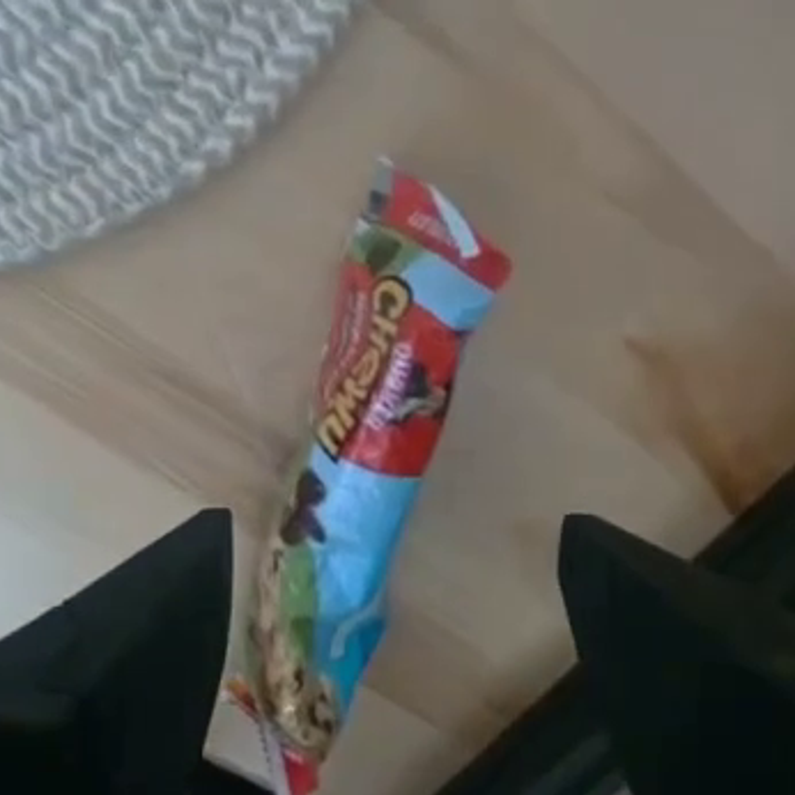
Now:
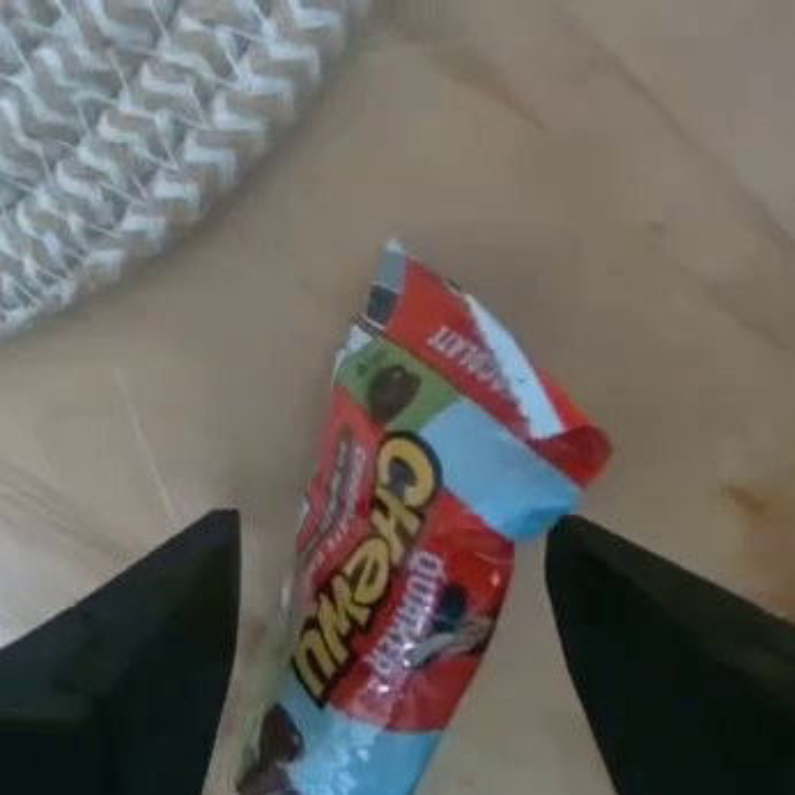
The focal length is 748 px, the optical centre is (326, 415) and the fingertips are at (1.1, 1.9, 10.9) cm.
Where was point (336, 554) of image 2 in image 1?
[346, 364]
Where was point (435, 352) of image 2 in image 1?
[411, 227]
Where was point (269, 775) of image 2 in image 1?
[302, 518]
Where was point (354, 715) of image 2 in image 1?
[358, 464]
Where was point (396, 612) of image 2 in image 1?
[384, 386]
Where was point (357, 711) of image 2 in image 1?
[360, 461]
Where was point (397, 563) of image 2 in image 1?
[384, 355]
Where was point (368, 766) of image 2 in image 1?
[368, 503]
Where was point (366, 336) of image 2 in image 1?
[366, 225]
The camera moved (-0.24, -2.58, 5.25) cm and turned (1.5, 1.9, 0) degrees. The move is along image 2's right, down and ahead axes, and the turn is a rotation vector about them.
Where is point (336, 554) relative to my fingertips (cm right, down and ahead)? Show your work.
In image 1: (346, 364)
Lens distortion: small
With the camera's turn undone = (346, 364) rotated by (-1.5, -1.9, 0) degrees = (321, 384)
Shift in y = 384 - 554 = -170 px
Pixels from centre = 384 - 415 = -31 px
Depth = (focal length * move down - pixels from centre * move ahead) / shift = (748 * (-2.58) - (-31) * 5.25) / (-170) = (-1929.84 - (-162.75)) / (-170) = -1767.09 / (-170) = 10.4 cm
Right of the camera = (x - centre x) * depth / focal length = (336 - 326) * 10.4 / 748 = 0.1 cm
Down from the camera = (y - centre y) * depth / focal length = (554 - 415) * 10.4 / 748 = 1.9 cm
Offset = (right, down, depth) - fingertips = (0.1, 1.9, 10.4) - (1.1, 1.9, 10.9) = (-1.0, 0.0, -0.5) cm
Between the fingers? yes
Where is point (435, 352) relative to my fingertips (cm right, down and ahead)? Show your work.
In image 1: (411, 227)
Lens distortion: small
With the camera's turn undone = (411, 227) rotated by (-1.5, -1.9, 0) degrees = (386, 248)
Shift in y = 248 - 352 = -104 px
Pixels from centre = 248 - 415 = -167 px
Depth = (focal length * move down - pixels from centre * move ahead) / shift = (748 * (-2.58) - (-167) * 5.25) / (-104) = (-1929.84 - (-876.75)) / (-104) = -1053.09 / (-104) = 10.1 cm
Right of the camera = (x - centre x) * depth / focal length = (435 - 326) * 10.1 / 748 = 1.5 cm
Down from the camera = (y - centre y) * depth / focal length = (352 - 415) * 10.1 / 748 = -0.9 cm
Offset = (right, down, depth) - fingertips = (1.5, -0.9, 10.1) - (1.1, 1.9, 10.9) = (0.4, -2.8, -0.8) cm
Between the fingers? no
